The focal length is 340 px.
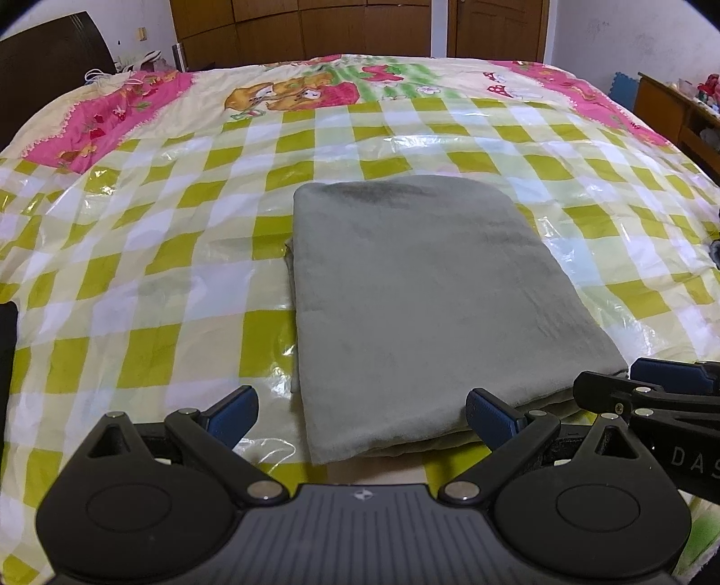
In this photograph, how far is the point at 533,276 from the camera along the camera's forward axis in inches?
8.93

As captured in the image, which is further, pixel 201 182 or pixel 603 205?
pixel 201 182

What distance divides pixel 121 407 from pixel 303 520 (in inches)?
9.16

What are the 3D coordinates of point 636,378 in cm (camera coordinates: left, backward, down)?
(-16.6, -14.9, 4.1)

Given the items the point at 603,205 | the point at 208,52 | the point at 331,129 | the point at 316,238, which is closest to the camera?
the point at 316,238

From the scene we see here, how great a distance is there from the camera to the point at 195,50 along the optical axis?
1560 millimetres

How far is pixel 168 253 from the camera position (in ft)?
0.970

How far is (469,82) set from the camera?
0.635 m

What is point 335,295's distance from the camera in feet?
0.690

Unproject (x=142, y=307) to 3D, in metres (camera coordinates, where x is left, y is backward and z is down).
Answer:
(0.200, -0.258, -0.004)

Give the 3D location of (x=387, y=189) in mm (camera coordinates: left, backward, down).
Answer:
(-21, -267, -102)

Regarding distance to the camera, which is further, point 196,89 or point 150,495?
point 196,89

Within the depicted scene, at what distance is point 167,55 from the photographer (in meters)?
1.137

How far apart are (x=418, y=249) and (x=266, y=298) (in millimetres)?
123

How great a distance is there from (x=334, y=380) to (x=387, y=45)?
7.960 ft

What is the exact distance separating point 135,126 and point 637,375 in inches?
38.19

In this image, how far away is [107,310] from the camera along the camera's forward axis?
26.0 cm

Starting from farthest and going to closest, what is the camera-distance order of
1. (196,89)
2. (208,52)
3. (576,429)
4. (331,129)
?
(208,52), (196,89), (331,129), (576,429)

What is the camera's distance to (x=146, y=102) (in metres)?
0.754

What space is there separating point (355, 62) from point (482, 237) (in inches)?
37.81

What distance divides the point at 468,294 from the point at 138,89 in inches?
49.25

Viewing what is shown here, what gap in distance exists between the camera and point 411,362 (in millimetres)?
188

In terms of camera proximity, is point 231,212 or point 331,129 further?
point 331,129
